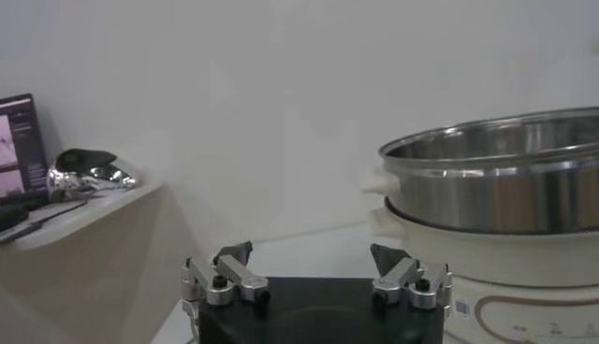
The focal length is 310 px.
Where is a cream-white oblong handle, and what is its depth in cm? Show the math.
Location: (379, 183)
Edges: (360, 181), (399, 181)
Size in pixels = 399 - 360 = 39 px
Actual size ≈ 4.9 cm
Depth = focal length × actual size / size in pixels = 310 × 4.9 / 39 = 38.9 cm
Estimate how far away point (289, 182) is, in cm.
75.0
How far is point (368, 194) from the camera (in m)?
0.744
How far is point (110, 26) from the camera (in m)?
0.713
